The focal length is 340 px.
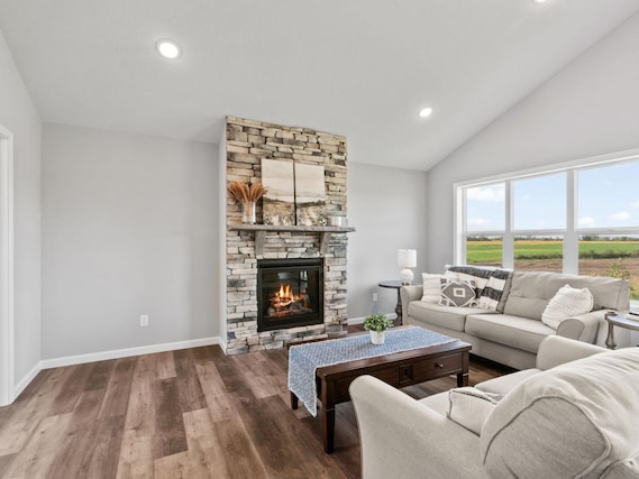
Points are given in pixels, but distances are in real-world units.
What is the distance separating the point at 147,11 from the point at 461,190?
4445 millimetres

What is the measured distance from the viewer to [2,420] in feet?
8.04

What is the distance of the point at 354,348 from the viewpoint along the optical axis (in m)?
2.52

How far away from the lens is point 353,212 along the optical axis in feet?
16.2

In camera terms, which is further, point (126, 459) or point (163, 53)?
point (163, 53)

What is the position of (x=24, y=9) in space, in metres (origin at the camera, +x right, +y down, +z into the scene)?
(-2.11, -1.65, 2.46)

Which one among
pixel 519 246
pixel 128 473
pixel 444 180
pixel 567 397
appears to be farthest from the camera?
pixel 444 180

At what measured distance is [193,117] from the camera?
3635 millimetres

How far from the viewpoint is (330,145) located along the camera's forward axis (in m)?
4.34

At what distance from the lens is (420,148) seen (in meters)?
4.89

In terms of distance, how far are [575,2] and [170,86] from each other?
12.5ft

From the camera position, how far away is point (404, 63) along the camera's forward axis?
3.34 m

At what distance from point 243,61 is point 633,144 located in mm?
3856

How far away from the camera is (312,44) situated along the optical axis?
3.01 m

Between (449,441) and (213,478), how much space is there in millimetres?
1406

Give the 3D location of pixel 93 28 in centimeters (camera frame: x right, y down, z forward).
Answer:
(-173, -162, 262)

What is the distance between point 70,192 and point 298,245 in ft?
7.98

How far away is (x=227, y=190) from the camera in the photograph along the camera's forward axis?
3715 mm

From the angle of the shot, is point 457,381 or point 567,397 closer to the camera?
point 567,397

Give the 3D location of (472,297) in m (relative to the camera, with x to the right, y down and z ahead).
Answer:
(1.76, 0.67, 3.88)

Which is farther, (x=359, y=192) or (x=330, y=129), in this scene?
(x=359, y=192)

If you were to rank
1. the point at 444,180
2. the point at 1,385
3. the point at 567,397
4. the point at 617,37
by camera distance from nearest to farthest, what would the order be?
the point at 567,397
the point at 1,385
the point at 617,37
the point at 444,180

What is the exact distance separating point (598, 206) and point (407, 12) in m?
2.94
